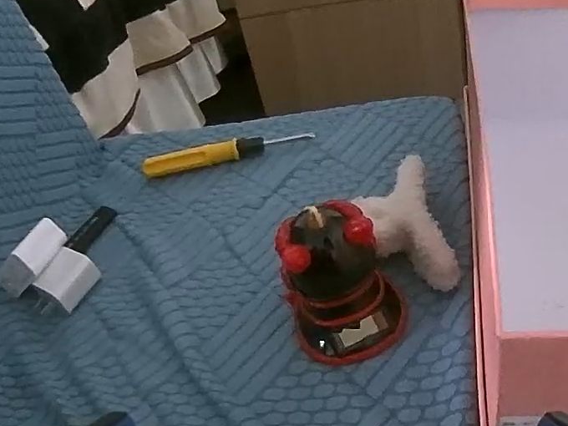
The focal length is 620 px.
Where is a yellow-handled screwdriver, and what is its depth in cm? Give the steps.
Location: (190, 159)
Edge pixels: (142, 169), (311, 132)
Size in pixels = √((311 - 142)² + (169 - 132)²) = 173 px
Real size ≈ 16.0 cm
Depth = focal length · real size / size in pixels = 620 · 16.0 / 173 = 57.3 cm
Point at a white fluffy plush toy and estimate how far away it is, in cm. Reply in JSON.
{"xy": [403, 226], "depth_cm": 40.0}
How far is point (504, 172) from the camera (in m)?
0.471
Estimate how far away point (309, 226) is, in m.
0.347
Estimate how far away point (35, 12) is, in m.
0.600
